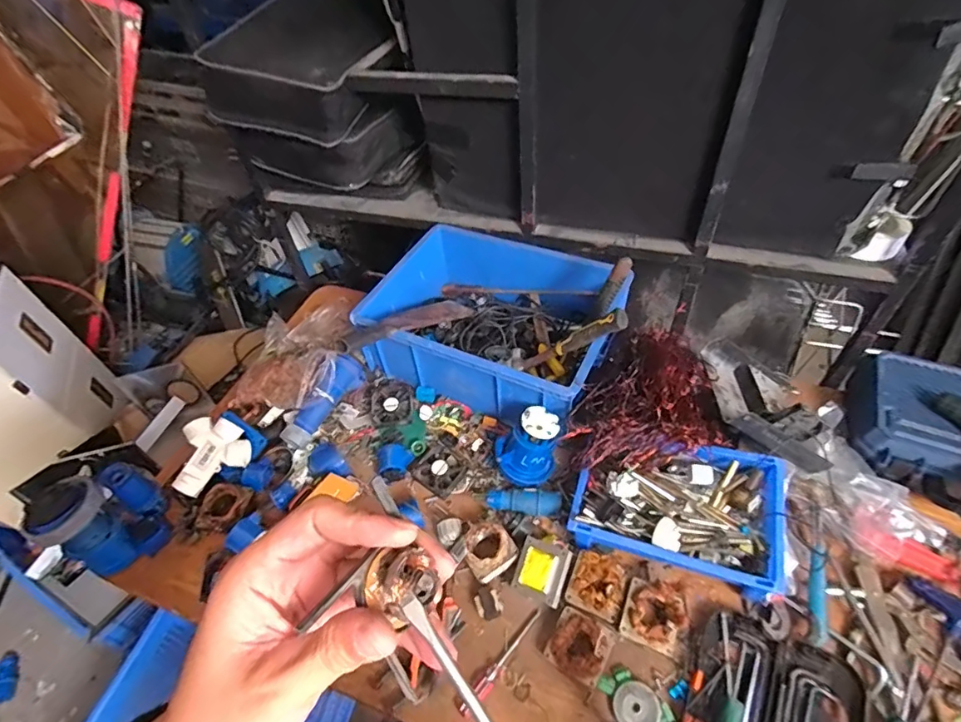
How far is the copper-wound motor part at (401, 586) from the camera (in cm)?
19.5
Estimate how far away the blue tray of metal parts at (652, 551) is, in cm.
83.3
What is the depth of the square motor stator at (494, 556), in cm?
83.5
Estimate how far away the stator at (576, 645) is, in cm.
74.5
